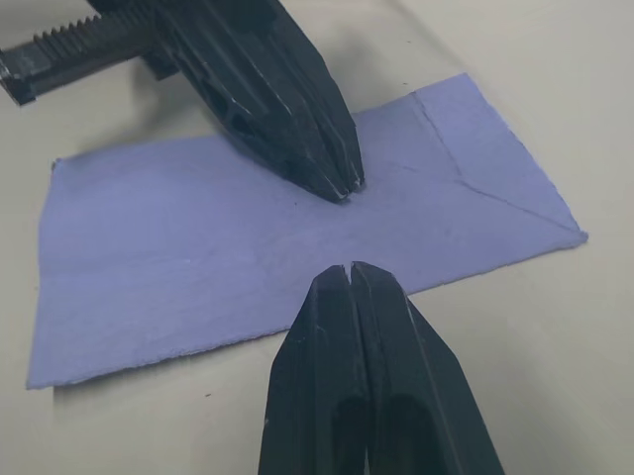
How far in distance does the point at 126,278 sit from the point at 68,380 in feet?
0.091

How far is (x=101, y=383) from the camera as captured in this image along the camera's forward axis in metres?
0.092

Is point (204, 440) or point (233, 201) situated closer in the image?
point (204, 440)

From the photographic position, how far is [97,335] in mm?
95

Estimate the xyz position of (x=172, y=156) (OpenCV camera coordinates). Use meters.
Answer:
(-0.048, -0.026, 0.129)

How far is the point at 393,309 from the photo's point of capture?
7.2 centimetres

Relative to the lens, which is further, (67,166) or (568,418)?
(67,166)

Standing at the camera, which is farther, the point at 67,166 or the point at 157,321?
the point at 67,166

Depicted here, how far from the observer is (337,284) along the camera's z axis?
7.9 centimetres

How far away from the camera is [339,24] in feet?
0.559

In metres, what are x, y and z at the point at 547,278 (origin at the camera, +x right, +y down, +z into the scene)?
(0.063, 0.012, 0.105)

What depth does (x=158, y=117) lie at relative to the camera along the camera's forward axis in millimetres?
142

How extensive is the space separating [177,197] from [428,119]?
89mm

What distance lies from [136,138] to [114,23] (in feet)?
0.125

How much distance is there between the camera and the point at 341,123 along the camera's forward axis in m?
0.112

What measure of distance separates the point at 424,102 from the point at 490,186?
0.043 metres

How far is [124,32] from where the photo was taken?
0.361 ft

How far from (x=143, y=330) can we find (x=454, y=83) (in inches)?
5.32

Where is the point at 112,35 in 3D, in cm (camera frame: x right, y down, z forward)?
(-5.9, -5.7, 11.0)

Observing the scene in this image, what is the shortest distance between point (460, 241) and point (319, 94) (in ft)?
0.190

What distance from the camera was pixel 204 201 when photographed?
0.119 meters
